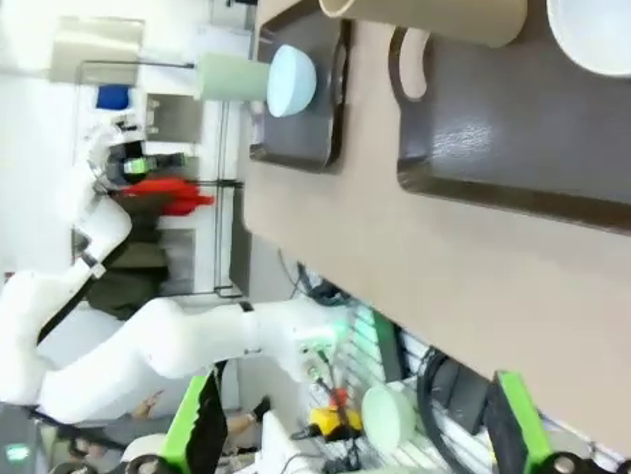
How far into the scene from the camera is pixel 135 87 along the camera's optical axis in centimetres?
387.1

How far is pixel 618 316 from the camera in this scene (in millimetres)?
303

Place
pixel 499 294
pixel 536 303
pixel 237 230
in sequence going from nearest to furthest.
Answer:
1. pixel 536 303
2. pixel 499 294
3. pixel 237 230

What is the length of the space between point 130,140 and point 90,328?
370.1 centimetres

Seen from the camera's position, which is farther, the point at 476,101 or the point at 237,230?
the point at 237,230

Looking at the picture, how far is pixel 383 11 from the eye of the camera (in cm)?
32.8

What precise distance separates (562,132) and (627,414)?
0.219 meters

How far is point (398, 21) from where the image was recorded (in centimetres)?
34.3

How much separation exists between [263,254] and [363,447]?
9.911ft

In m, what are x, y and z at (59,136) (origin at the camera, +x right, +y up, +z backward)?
(-2.164, 0.842, -3.742)

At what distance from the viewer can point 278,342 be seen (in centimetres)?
99.4

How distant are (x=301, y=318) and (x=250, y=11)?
3665mm

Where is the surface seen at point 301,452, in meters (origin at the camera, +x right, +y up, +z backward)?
(-0.036, -0.501, -1.077)

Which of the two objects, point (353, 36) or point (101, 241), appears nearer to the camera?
point (353, 36)

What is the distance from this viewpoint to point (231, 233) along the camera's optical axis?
14.721 ft

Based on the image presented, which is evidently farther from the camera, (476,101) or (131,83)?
(131,83)

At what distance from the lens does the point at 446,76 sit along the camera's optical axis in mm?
472

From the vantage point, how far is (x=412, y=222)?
542mm

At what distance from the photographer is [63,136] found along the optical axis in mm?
3753

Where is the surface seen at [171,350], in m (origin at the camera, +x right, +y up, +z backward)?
(-0.267, -0.208, -0.871)

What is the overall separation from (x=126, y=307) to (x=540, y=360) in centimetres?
411.2

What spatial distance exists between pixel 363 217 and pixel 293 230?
0.247 meters

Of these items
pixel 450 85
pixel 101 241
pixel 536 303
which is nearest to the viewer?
pixel 536 303
